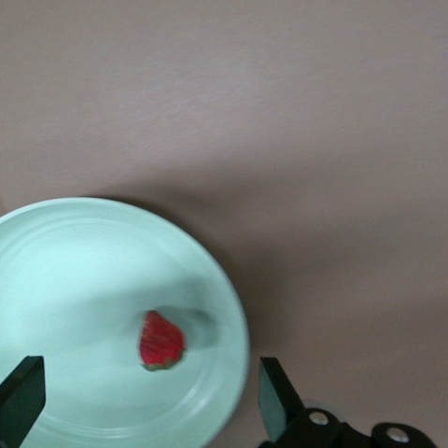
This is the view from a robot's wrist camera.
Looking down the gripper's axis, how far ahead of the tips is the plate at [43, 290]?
3.1 in

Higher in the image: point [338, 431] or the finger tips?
the finger tips

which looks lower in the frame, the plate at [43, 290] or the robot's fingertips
the robot's fingertips

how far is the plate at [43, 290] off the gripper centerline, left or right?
left: 3.1 in

